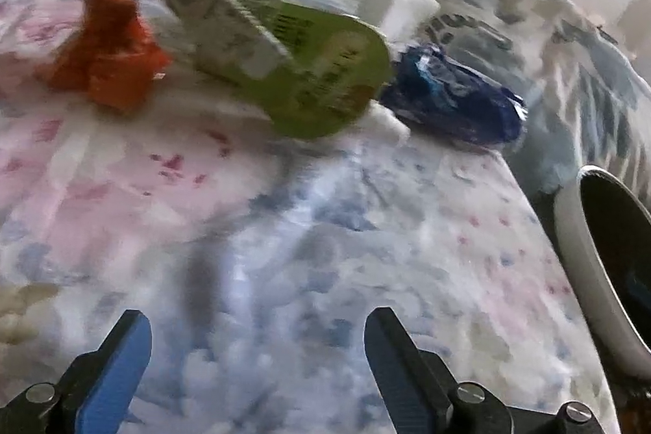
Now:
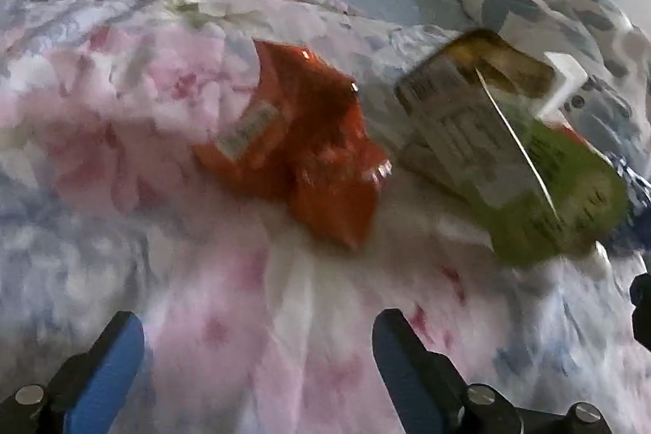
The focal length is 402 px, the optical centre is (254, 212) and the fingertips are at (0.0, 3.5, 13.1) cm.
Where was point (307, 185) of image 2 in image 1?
[95, 73]
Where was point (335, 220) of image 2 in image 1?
[112, 95]
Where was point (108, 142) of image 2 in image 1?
out of view
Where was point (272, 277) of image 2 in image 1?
[61, 133]
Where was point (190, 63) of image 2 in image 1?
[53, 19]
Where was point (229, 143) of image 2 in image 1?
[52, 56]
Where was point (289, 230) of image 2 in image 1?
[84, 107]
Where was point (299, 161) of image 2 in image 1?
[94, 59]
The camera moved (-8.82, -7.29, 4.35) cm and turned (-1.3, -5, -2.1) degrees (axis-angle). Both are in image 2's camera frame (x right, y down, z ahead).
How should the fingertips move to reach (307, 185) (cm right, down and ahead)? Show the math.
Same point in image 1: (95, 73)
Lens distortion: too large to triangulate
Depth ≈ 16.1 cm
Right of the camera = (x - centre x) · depth / focal length = (307 - 254) · 16.1 / 402 = 2.1 cm
Down from the camera = (y - centre y) · depth / focal length = (185 - 212) · 16.1 / 402 = -1.1 cm
Offset = (right, down, depth) - fingertips = (2.1, -1.1, 16.1) - (0.0, 3.5, 13.1) = (2.1, -4.6, 3.0) cm
Would the fingertips close on that exact spot? no
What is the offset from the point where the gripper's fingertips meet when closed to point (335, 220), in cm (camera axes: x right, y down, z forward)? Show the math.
Same point in image 1: (112, 95)
Lens distortion: too large to triangulate
Depth ≈ 16.1 cm
Right of the camera = (x - centre x) · depth / focal length = (335 - 254) · 16.1 / 402 = 3.2 cm
Down from the camera = (y - centre y) · depth / focal length = (220 - 212) · 16.1 / 402 = 0.3 cm
Offset = (right, down, depth) - fingertips = (3.2, 0.3, 16.1) - (0.0, 3.5, 13.1) = (3.2, -3.2, 3.0) cm
Would the fingertips close on that exact spot? no
